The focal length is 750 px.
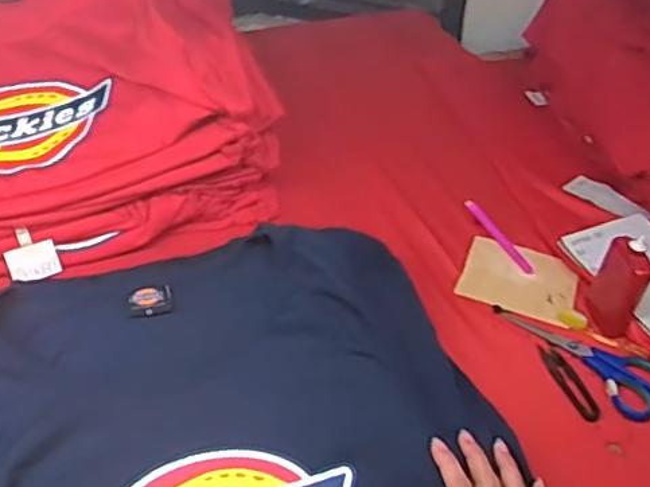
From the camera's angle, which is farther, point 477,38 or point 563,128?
point 477,38

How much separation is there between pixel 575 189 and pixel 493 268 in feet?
0.686

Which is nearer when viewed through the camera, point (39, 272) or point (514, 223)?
point (39, 272)

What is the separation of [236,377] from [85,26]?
52.3cm

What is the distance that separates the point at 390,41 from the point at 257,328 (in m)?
0.790

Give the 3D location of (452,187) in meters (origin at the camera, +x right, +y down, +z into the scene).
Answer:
(0.164, -0.072, 0.979)

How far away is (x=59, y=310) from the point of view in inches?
25.41

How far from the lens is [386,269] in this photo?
2.361 feet

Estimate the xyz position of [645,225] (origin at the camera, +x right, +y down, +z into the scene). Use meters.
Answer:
(0.374, -0.021, 0.903)

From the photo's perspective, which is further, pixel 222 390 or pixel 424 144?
pixel 424 144

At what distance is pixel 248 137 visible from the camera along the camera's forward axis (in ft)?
2.804

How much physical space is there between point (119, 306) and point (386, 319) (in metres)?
0.240

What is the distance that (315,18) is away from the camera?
1548mm

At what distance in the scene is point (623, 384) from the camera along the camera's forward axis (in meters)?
0.759

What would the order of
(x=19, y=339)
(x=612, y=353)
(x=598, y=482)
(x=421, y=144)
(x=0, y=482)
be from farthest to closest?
(x=421, y=144) > (x=612, y=353) > (x=598, y=482) > (x=19, y=339) > (x=0, y=482)

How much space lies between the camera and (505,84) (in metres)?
1.155

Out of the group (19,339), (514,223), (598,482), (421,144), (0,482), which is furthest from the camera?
(421,144)

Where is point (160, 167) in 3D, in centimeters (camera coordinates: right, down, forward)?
(-18.4, -8.5, 83.0)

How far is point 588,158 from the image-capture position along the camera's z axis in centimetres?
101.8

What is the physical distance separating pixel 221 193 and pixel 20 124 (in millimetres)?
246

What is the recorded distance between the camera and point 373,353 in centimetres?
65.5

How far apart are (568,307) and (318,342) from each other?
0.321m

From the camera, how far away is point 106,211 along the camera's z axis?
0.832 m
